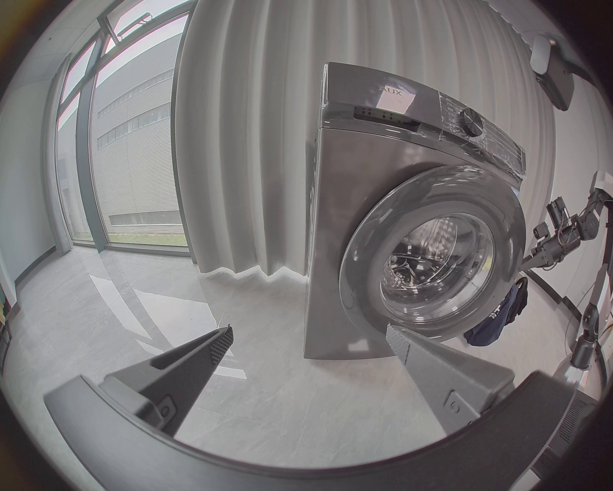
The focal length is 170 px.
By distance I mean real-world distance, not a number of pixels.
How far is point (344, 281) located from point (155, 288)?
1.17 meters

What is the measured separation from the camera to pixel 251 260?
3.310 feet

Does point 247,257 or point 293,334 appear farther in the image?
point 247,257

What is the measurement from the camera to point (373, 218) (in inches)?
10.53

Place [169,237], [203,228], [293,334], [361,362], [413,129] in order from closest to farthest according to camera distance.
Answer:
1. [413,129]
2. [361,362]
3. [293,334]
4. [203,228]
5. [169,237]

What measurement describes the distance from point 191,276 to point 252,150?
2.852ft

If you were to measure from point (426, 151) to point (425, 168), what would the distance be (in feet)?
0.10

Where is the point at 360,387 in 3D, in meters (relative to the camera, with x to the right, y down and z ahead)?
(0.194, 0.513, 0.467)

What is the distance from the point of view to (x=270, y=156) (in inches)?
28.25

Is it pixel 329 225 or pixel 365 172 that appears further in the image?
pixel 329 225

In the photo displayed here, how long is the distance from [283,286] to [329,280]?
63.4cm

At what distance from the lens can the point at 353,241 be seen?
29.0cm

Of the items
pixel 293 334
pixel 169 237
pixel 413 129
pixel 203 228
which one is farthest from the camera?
pixel 169 237

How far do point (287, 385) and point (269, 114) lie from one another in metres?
1.10

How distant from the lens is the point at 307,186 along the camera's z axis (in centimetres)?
75.0

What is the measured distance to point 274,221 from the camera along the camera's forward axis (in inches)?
34.12

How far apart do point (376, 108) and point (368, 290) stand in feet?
1.15

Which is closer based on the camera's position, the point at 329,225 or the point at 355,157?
the point at 355,157

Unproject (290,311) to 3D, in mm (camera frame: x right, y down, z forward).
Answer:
(-79, 331, 790)

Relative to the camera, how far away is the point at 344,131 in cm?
23.4

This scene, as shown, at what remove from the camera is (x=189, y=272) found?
1.00 meters

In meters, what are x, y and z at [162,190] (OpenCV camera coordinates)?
(-1.046, -0.394, 0.942)

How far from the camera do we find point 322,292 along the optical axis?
39.2 centimetres
